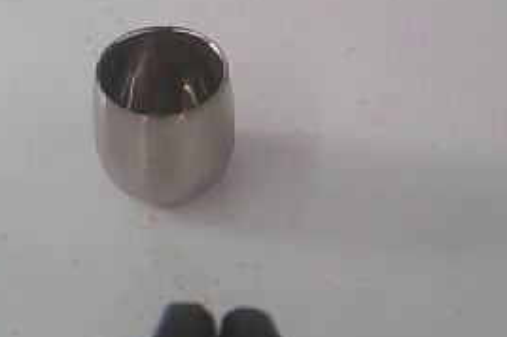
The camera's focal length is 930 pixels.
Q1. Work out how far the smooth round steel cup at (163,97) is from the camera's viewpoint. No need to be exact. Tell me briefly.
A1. It's about 50 cm away.

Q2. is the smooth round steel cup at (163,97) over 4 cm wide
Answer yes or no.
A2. yes

